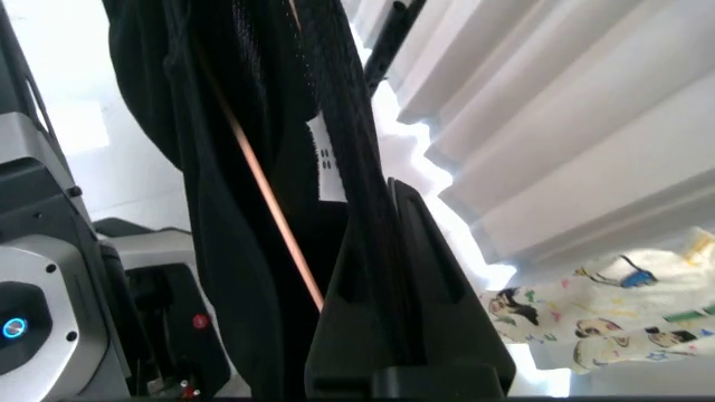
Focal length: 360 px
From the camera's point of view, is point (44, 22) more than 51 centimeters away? Yes
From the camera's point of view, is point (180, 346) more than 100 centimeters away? No
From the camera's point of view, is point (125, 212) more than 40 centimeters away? Yes
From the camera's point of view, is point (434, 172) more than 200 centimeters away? No
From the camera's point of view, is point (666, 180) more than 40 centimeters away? Yes
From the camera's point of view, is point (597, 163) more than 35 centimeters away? Yes
